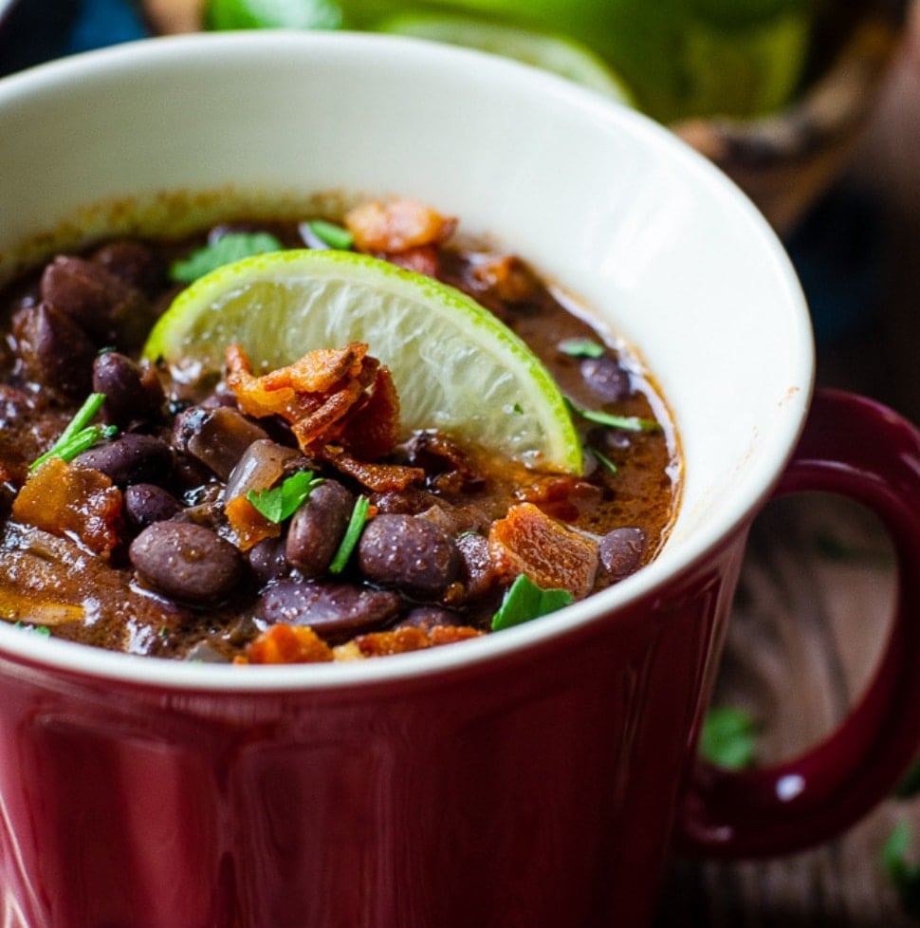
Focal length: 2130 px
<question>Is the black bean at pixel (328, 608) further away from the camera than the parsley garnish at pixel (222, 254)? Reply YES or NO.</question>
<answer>NO</answer>
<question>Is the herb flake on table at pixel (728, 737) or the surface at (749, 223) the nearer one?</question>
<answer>the surface at (749, 223)</answer>
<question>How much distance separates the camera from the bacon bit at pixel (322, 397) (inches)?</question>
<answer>approx. 8.8 in</answer>
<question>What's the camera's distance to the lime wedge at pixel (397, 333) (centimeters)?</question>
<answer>approx. 23.7 cm</answer>
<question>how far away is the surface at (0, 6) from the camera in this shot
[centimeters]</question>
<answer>approx. 28.0 cm</answer>
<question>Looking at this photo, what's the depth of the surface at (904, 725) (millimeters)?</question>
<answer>approx. 239 mm</answer>
